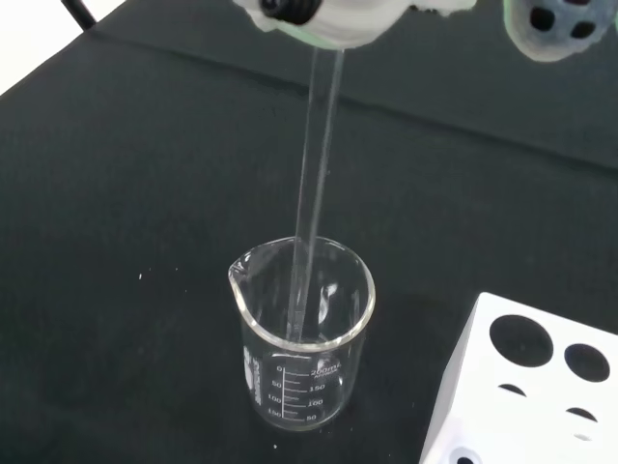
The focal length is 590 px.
The distance from the camera to the spot at pixel x=402, y=409 is 35.5 cm.
The estimated depth of the spot at pixel x=432, y=168 from the camera is 49.6 cm.
The Euclidean distance from the spot at pixel x=402, y=409 to the spot at pixel x=202, y=377 measures 12.2 cm.
